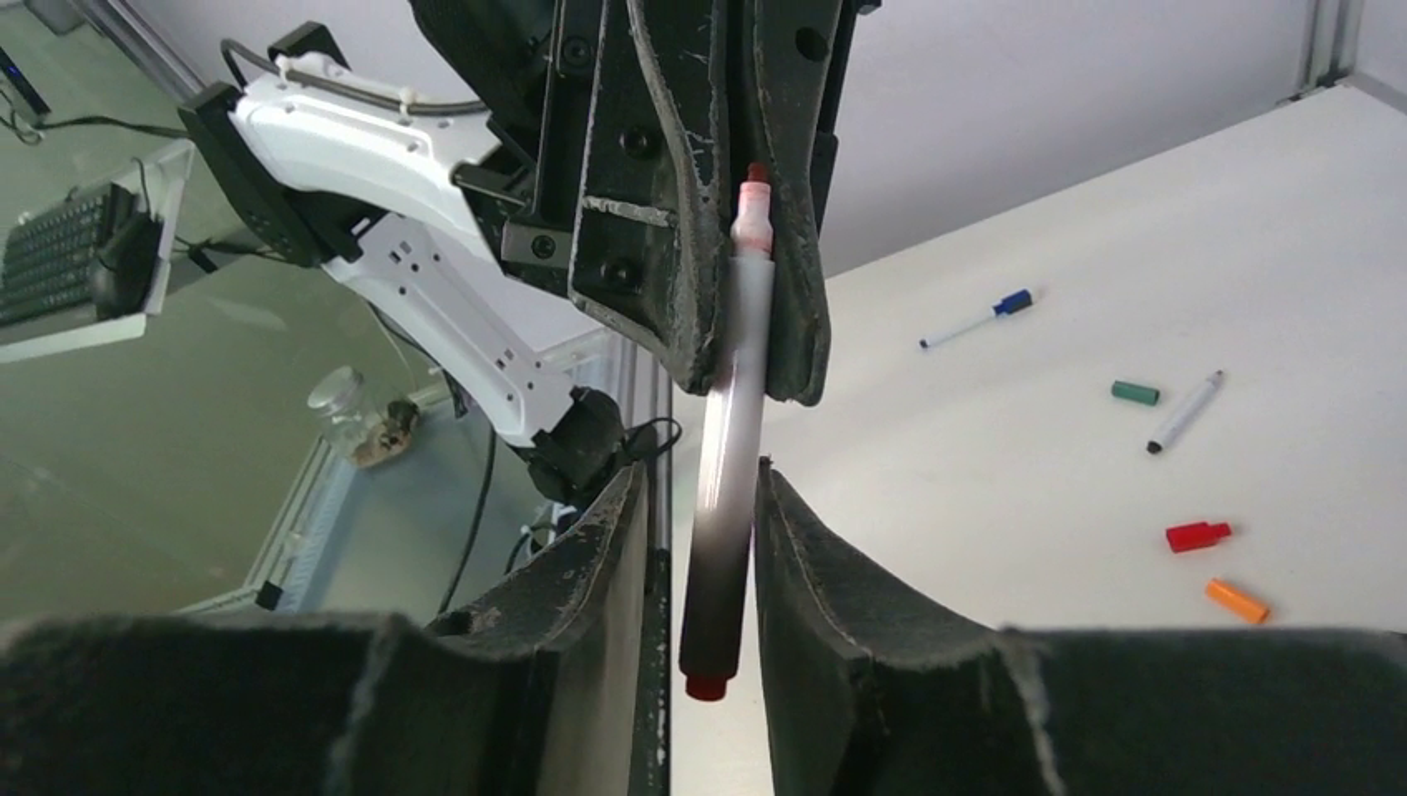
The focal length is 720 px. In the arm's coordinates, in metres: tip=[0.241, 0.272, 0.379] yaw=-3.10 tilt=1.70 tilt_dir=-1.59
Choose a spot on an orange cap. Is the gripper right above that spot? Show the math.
Orange cap: at (1238, 601)
Going straight down, the gripper lands: below the image
Gap right in the image ≈ 0.182 m
Gap up in the image ≈ 0.124 m
Image right, in the arm's axes = (cos(yaw), sin(yaw)) = (cos(-3.10), sin(-3.10)) = (-0.999, -0.042)
Image up, in the arm's axes = (-sin(yaw), cos(yaw)) = (0.042, -0.999)
Move = gap right × image right + gap up × image up = 0.182 × (-0.999, -0.042) + 0.124 × (0.042, -0.999) = (-0.177, -0.132) m
Goal = tip + move = (0.241, 0.272) + (-0.177, -0.132) = (0.064, 0.140) m
Length of the move = √((-0.177)² + (-0.132)²) = 0.221 m
Lined up (within 0.02 m)? 0.221 ≥ 0.02, so no
